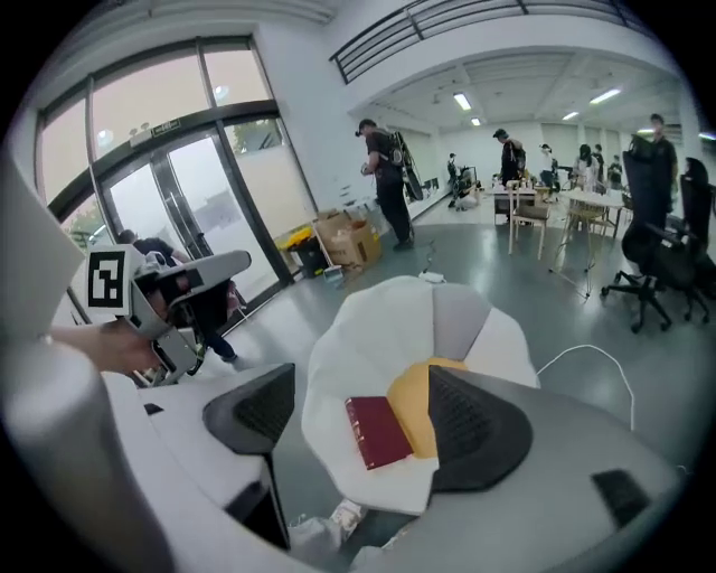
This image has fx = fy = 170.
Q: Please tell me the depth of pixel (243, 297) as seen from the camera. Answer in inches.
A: 82.0
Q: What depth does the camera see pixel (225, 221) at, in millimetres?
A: 1743
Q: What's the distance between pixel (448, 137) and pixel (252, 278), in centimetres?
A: 810.2
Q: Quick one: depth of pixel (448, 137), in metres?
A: 4.947
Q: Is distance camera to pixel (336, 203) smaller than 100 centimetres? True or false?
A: false
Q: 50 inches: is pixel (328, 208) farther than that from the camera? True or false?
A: true
